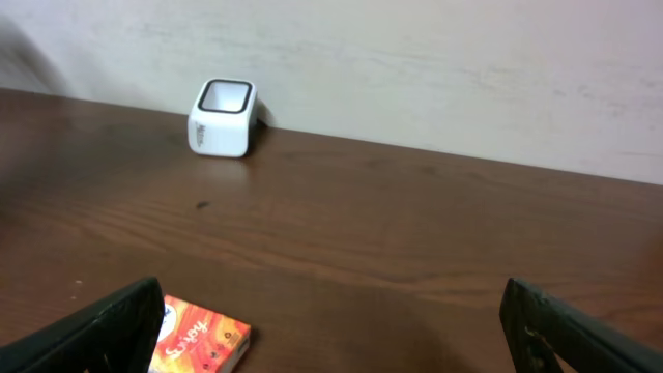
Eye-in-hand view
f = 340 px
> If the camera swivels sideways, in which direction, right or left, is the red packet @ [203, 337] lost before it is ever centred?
right
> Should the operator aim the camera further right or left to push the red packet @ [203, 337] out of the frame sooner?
right
